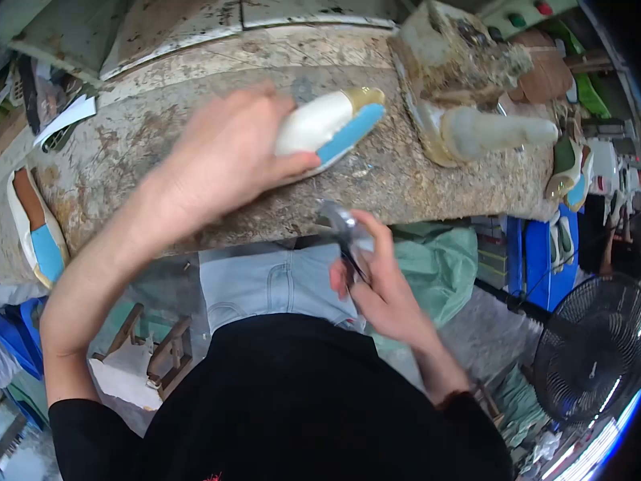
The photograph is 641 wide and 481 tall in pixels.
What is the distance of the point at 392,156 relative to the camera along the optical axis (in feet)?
0.984

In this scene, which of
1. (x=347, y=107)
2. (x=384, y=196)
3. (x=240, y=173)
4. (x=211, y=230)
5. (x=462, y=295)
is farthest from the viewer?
(x=462, y=295)

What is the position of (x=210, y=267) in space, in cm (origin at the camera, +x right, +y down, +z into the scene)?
(-23.7, 5.8, 49.5)

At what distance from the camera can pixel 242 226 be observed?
0.289 metres

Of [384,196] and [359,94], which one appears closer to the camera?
[359,94]

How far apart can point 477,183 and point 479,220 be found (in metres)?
0.937

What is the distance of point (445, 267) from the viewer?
782mm

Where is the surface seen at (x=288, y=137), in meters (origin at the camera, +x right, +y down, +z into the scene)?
(-0.028, -0.097, 0.217)

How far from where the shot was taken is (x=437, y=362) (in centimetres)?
28.1

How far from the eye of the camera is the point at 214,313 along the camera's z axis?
0.464 metres

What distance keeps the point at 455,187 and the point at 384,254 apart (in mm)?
181

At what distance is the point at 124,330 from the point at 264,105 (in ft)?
3.588

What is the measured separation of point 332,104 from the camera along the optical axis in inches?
8.31

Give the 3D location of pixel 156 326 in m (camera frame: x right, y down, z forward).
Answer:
(-0.799, 0.431, 0.973)

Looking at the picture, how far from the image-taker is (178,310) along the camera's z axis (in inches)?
39.47

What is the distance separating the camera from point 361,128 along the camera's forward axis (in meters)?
0.248

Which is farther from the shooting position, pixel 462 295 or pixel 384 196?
pixel 462 295

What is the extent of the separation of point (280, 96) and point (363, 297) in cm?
22.0

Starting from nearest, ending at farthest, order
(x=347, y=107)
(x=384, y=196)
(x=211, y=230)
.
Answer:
(x=347, y=107) → (x=211, y=230) → (x=384, y=196)

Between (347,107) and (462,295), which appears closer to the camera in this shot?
(347,107)

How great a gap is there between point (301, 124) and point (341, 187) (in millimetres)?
104

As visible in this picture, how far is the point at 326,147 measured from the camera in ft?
0.775

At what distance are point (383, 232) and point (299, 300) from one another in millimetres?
254
